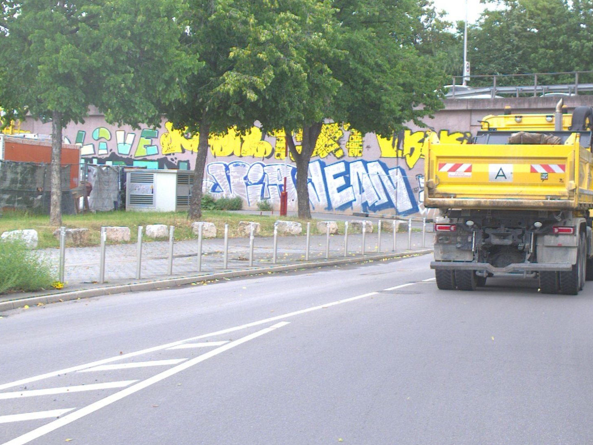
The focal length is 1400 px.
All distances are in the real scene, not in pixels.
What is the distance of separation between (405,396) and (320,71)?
33.0 metres

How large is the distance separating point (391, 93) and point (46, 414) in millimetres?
39573

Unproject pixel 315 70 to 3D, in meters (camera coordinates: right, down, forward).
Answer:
(0.58, -4.71, 43.62)

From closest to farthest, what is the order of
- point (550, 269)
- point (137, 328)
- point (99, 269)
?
point (137, 328), point (550, 269), point (99, 269)

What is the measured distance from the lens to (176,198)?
173 feet

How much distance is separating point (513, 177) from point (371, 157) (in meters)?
42.8

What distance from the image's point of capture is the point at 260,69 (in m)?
41.7

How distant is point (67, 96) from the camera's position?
34.4 metres

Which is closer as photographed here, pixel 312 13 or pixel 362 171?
pixel 312 13

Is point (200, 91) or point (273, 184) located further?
point (273, 184)

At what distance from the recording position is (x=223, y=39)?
138ft

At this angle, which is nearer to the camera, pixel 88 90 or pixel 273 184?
pixel 88 90

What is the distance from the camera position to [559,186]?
74.7 ft

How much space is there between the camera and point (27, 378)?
11690 mm

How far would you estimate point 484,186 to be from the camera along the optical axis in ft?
75.5

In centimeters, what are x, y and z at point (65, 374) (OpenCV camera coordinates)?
(-198, 130, 1198)

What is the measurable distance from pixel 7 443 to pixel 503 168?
604 inches

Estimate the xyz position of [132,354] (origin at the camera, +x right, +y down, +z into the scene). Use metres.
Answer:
(-1.59, 1.27, 13.59)

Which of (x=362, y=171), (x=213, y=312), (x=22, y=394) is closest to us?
(x=22, y=394)

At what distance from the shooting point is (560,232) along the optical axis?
2331 centimetres

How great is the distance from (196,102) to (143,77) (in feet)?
25.8

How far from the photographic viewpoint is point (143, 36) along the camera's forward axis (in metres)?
34.8

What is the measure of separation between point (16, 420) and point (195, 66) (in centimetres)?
2633
